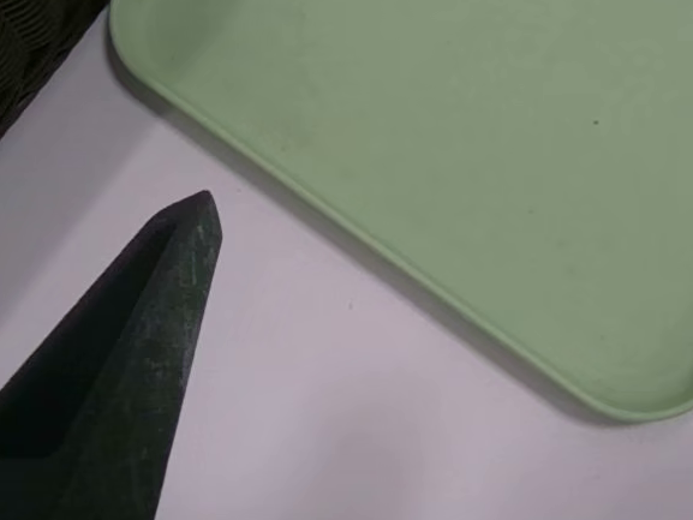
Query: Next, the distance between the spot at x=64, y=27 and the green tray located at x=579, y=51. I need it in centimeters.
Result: It comes to 19.5 cm.
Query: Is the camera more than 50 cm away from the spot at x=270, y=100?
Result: No
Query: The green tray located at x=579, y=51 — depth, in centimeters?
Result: Approximately 28.6 cm.
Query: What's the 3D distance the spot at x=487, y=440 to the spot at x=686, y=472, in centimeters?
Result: That's roughly 7.0 cm.
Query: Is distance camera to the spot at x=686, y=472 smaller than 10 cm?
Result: No
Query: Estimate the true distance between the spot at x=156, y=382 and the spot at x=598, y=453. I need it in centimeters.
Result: Just about 20.4 cm.
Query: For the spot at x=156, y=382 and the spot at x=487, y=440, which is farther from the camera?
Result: It would be the spot at x=487, y=440.
